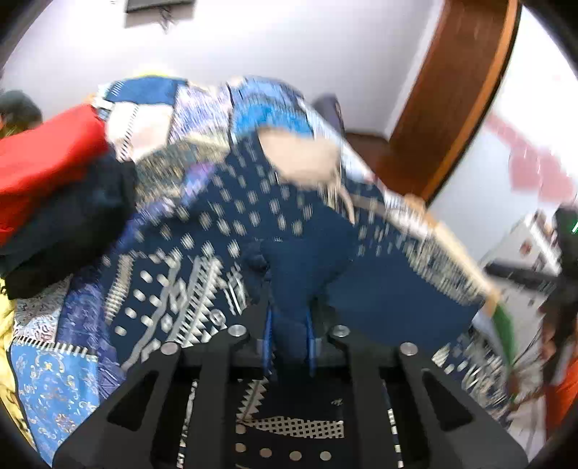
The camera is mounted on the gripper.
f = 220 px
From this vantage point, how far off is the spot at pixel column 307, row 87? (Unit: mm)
1329 millimeters
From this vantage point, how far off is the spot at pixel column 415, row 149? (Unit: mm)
1658 millimeters
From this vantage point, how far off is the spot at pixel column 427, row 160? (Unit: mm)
1566 millimeters
